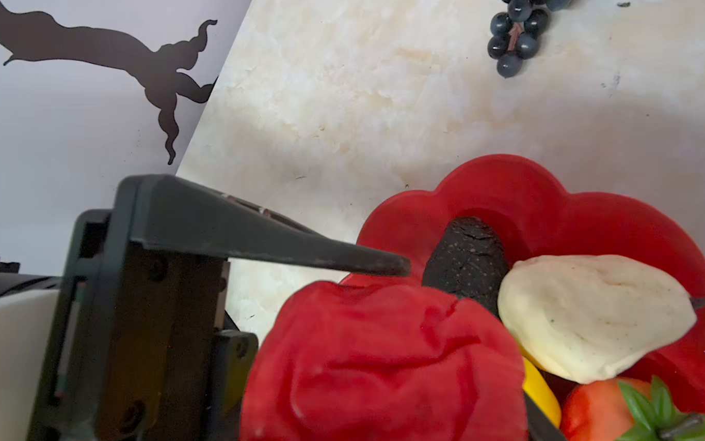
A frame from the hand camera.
From this vantage point, how far off is the red apple at (385, 407)?
2.7 in
Work out how far pixel (427, 113) is from the camera's viewpoint.
12.6 in
Estimate, in the real 3D scene, the distance from pixel (203, 23) to the red apple at (385, 407).
27.3 in
